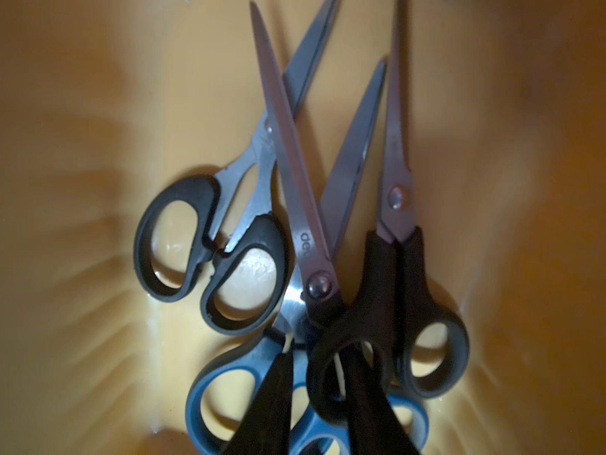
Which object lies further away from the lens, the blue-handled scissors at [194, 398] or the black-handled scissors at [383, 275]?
the blue-handled scissors
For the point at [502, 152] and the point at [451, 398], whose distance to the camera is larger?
the point at [451, 398]
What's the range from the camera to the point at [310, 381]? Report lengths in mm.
~86 mm
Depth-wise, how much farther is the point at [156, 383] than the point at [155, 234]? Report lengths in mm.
~23 mm
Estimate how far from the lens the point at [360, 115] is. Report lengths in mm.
~83 mm
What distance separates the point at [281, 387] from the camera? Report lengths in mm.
~77 mm
